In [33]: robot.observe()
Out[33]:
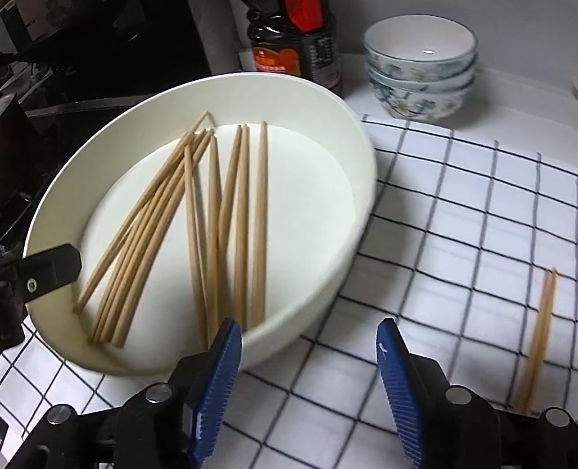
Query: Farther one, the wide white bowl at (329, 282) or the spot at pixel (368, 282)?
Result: The spot at pixel (368, 282) is further.
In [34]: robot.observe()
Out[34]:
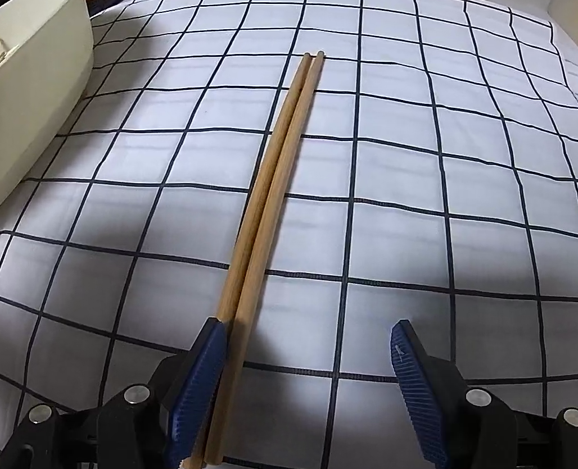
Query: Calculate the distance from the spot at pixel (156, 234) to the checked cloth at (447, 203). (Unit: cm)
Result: Somewhere around 14.0 cm.
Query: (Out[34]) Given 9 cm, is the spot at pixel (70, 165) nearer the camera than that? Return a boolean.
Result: false
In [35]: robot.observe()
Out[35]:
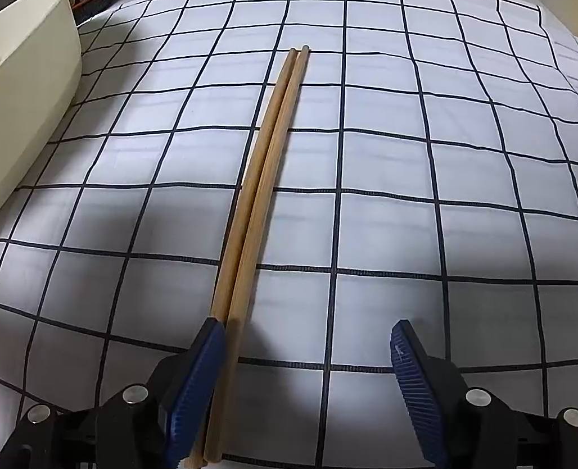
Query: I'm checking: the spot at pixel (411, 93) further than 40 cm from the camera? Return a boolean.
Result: false
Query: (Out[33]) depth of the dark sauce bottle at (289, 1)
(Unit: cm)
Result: I'd estimate 29.2 cm.
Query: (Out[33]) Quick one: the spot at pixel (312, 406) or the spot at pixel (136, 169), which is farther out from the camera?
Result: the spot at pixel (136, 169)
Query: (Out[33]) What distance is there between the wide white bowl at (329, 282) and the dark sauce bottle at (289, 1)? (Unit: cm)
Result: My estimate is 28.5 cm.
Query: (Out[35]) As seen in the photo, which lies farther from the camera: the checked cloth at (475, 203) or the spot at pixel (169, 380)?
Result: The checked cloth at (475, 203) is the more distant one.
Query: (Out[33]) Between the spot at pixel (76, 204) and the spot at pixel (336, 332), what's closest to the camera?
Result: That would be the spot at pixel (336, 332).
